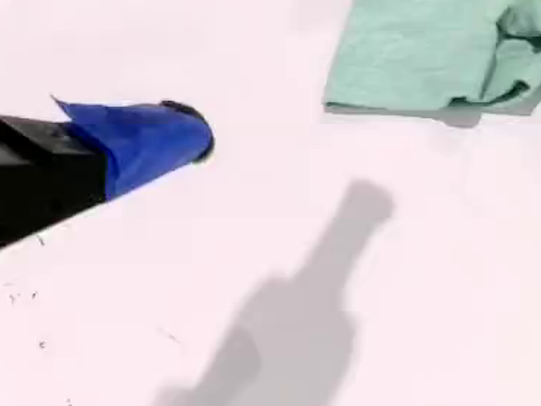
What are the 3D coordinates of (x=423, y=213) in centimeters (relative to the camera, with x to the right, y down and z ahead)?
(4.0, 0.3, 16.4)

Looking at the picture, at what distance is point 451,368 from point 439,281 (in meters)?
0.022

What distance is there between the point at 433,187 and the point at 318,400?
0.229 ft

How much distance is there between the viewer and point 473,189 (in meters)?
0.157

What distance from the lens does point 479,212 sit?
0.510 feet

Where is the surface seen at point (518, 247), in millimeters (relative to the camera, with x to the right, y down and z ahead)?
(58, 11, 148)

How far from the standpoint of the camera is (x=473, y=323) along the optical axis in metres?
0.152

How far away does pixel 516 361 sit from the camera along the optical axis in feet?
0.477

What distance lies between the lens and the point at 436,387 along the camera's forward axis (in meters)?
0.155

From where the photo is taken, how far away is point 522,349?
14.5 cm

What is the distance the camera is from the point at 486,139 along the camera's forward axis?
0.158 metres

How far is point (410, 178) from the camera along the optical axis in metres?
0.168

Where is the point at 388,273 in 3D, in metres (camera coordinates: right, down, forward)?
(0.031, 0.020, 0.167)

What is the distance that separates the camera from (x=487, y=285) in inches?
5.95
